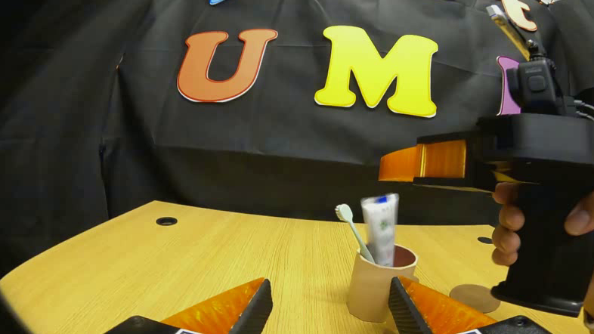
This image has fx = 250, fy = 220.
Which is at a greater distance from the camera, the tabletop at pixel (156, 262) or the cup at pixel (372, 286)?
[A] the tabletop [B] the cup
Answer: [A] the tabletop
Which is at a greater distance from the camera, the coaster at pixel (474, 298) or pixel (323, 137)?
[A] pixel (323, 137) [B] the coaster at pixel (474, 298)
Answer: [A] pixel (323, 137)
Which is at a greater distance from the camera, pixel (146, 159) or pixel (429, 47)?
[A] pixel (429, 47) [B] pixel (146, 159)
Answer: [B] pixel (146, 159)
